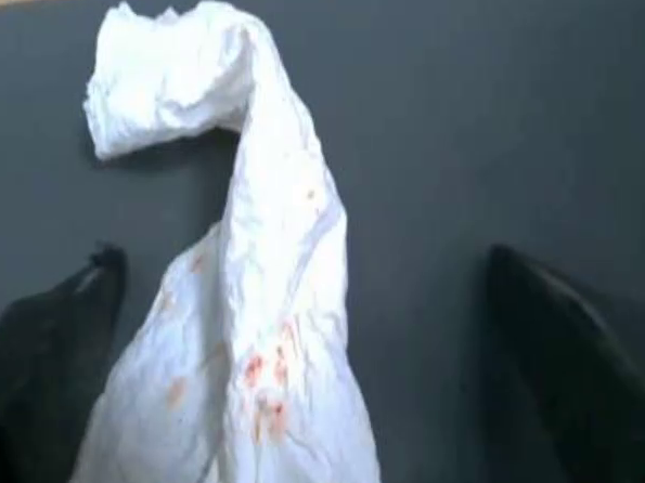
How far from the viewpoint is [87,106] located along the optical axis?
12.5 centimetres

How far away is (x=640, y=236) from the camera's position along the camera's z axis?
13.0cm

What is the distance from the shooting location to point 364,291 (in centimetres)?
11.7

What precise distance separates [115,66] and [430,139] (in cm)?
7.9

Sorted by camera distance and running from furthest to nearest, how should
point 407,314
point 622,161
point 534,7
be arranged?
point 534,7
point 622,161
point 407,314

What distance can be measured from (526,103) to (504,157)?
17 mm

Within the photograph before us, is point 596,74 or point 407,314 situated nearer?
point 407,314

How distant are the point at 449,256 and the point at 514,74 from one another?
0.169 ft

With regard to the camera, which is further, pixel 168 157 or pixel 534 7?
pixel 534 7

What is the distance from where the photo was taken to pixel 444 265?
12.2 centimetres

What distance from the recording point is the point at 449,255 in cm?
12.3

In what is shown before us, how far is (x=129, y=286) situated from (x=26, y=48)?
0.06 metres

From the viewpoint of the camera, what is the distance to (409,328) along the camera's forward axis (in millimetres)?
116

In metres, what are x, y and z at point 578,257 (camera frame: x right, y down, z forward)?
(0.057, 0.003, 0.125)

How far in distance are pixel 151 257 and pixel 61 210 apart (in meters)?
0.02

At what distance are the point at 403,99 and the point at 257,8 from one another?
0.05 metres

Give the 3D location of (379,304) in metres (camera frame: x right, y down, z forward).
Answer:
(0.012, 0.010, 0.116)

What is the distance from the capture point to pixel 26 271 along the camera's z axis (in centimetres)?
11.1

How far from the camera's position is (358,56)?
0.486ft

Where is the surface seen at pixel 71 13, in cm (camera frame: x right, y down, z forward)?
(-7.2, -4.9, 14.6)

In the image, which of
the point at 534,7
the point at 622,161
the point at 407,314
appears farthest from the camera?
the point at 534,7

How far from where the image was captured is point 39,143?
12.5cm

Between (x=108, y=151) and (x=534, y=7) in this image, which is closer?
(x=108, y=151)
